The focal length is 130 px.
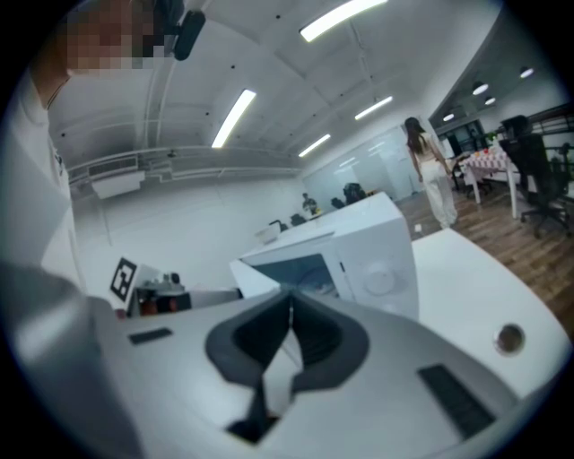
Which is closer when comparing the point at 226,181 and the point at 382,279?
the point at 382,279

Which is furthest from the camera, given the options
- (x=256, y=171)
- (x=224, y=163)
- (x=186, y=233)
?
(x=256, y=171)

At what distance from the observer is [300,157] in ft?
18.03

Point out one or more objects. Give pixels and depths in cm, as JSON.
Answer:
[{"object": "microwave", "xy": [376, 256], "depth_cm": 15.4}]

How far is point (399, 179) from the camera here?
3588 millimetres

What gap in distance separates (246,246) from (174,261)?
5.521 ft

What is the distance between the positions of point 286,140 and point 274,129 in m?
0.95

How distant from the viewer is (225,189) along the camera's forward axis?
3402 mm

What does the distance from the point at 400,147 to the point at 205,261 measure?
6.31m

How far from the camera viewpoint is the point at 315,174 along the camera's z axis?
5326mm

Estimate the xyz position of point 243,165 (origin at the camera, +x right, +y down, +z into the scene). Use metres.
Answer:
(-1.335, -1.722, 3.561)

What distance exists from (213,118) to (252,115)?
977 millimetres

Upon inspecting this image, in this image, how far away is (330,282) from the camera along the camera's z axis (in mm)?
430

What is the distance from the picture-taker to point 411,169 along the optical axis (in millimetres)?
3265

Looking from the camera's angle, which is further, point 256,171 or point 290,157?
point 290,157

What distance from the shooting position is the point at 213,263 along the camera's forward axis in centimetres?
270.2

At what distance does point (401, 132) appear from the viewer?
3.06m

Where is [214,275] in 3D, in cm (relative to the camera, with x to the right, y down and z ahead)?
(-164.3, 109.1, 262.5)
